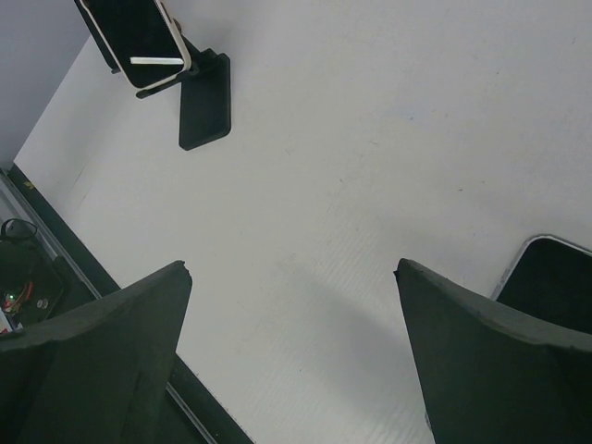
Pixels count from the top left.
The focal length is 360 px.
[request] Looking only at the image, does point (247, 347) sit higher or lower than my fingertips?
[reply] In the image, point (247, 347) appears lower than the fingertips.
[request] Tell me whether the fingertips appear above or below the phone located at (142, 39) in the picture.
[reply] The fingertips appear below the phone located at (142, 39) in the picture.
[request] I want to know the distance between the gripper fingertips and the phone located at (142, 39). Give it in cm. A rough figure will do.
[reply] Looks like 32 cm.
